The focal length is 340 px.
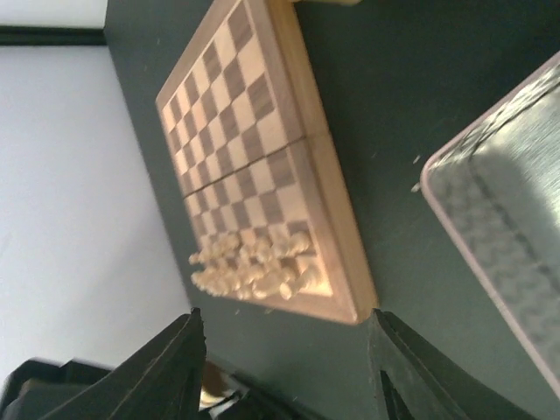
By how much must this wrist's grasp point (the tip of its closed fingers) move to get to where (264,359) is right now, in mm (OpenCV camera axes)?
(-19, 170, 374)

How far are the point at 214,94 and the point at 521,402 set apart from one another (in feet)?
1.08

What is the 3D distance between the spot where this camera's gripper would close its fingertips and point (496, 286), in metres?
0.10

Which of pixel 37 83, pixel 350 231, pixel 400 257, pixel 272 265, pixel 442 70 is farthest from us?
pixel 37 83

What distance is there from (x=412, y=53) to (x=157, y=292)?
2.337 ft

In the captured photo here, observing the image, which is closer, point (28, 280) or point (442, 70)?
point (442, 70)

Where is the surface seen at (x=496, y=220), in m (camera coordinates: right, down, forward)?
(0.107, 0.005, 0.165)

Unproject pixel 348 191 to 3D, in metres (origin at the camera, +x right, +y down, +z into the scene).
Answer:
(0.054, -0.015, 0.257)

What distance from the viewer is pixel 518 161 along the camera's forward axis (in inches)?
6.22

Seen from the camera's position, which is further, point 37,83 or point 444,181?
point 37,83

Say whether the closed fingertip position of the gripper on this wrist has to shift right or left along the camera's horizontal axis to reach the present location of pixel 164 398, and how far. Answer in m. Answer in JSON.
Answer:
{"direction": "left", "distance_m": 0.025}

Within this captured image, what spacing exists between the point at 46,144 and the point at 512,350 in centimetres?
81.2

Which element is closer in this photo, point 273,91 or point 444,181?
point 444,181

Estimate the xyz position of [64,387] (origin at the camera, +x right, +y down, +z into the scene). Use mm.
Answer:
(-93, 77, 148)

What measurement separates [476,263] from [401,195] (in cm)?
8.5

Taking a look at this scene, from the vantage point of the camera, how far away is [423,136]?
0.648ft

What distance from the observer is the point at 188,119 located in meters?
0.40

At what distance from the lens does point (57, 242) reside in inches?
26.58

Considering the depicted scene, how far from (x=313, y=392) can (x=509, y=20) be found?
0.38 m

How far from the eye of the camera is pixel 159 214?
77.8cm

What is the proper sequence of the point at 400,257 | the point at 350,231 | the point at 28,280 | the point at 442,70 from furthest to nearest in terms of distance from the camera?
1. the point at 28,280
2. the point at 350,231
3. the point at 400,257
4. the point at 442,70

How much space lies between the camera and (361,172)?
242 mm

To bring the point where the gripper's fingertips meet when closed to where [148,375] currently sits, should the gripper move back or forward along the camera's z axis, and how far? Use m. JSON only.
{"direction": "back", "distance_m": 0.036}

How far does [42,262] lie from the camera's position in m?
0.66

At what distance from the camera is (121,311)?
0.71 meters

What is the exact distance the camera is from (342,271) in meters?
0.25

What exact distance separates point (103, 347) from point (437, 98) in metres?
0.75
